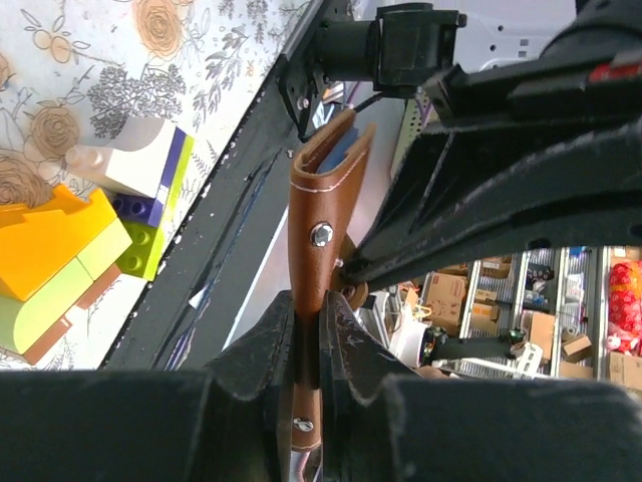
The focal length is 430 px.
Q1. How far does point <441, 174> lie from the point of view of this shot in centimetres? Answer in JSON.
A1. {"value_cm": 18.6}

Q2. What depth would a depth sensor at the camera report for point <0, 239> in centimetres? Answer in JSON.
A2. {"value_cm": 18.0}

Q3. Which is at less depth: point <197, 146> or point <28, 118>? Answer in JSON.
A3. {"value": "point <28, 118>"}

Q4. How far apart are point <0, 239> and point <28, 118> in real space, point to point in centimetres? Answer in JSON.
A4. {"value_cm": 7.0}

Q5. I'd like to know which is nearer the camera: point <462, 334> or point <73, 153>. Answer in JSON.
A5. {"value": "point <73, 153>"}

Q6. Is point <235, 380> more distant from the camera than 3 cm? Answer in JSON.
A6. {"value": true}

